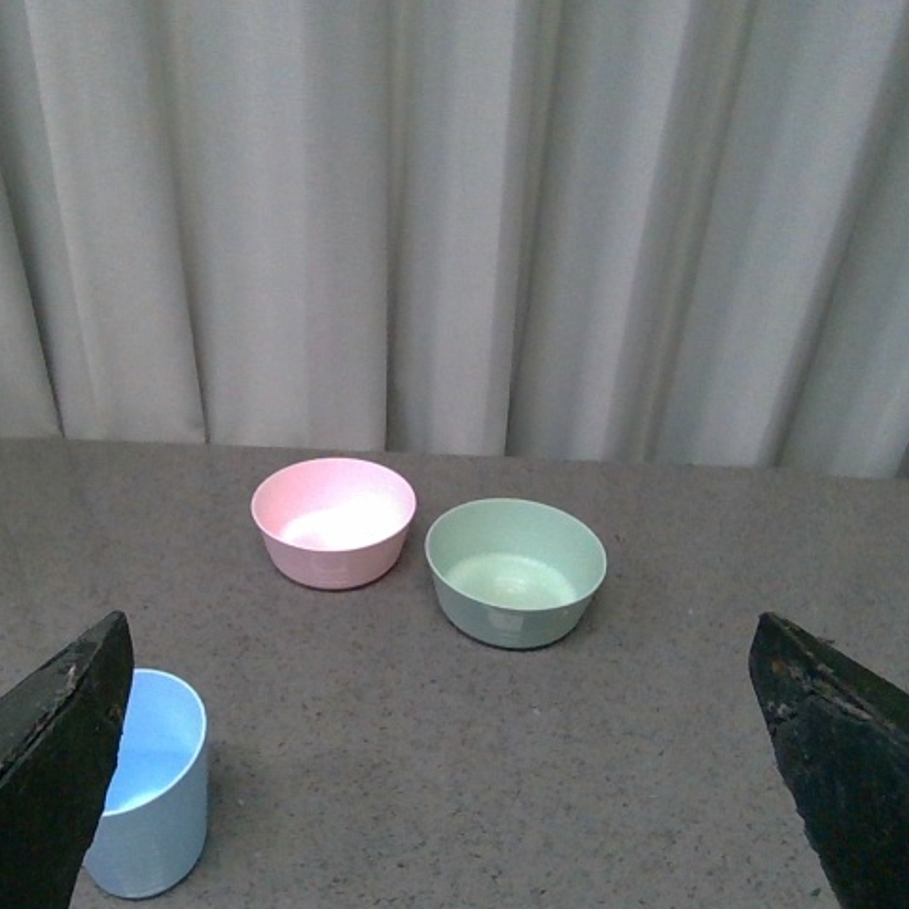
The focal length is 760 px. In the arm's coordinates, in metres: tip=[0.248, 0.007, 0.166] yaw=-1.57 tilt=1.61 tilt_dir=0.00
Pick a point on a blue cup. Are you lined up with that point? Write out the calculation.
Blue cup: at (150, 834)
Where the gripper would land if lowered vertically: below the image
Gap right in the image ≈ -0.104 m
Gap up in the image ≈ 0.129 m
Image right, in the arm's axes = (cos(yaw), sin(yaw)) = (cos(-1.57), sin(-1.57)) = (0.001, -1.000)
Image up, in the arm's axes = (-sin(yaw), cos(yaw)) = (1.000, 0.001)
Move = gap right × image right + gap up × image up = -0.104 × (0.001, -1.000) + 0.129 × (1.000, 0.001) = (0.129, 0.104) m
Goal = tip + move = (0.248, 0.007) + (0.129, 0.104) = (0.377, 0.111) m
Length of the move = √(0.129² + 0.104²) = 0.166 m
Lined up (within 0.02 m)? 0.166 ≥ 0.02, so no
